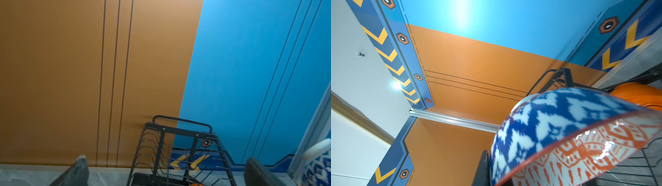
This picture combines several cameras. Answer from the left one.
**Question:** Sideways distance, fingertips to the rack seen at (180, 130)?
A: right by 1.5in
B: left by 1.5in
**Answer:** A: right by 1.5in

